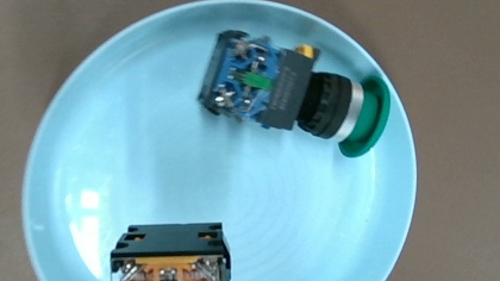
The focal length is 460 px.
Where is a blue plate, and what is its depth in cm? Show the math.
Location: (127, 150)
Endpoints: (31, 149), (414, 190)
Size in pixels = √((414 - 31)² + (190 - 149)²) = 385 px
Real size ≈ 18.0 cm
Distance = focal length · real size / size in pixels = 460 · 18.0 / 385 = 21.5 cm
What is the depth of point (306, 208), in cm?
23.7
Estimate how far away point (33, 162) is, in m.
0.192
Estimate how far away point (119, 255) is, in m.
0.137
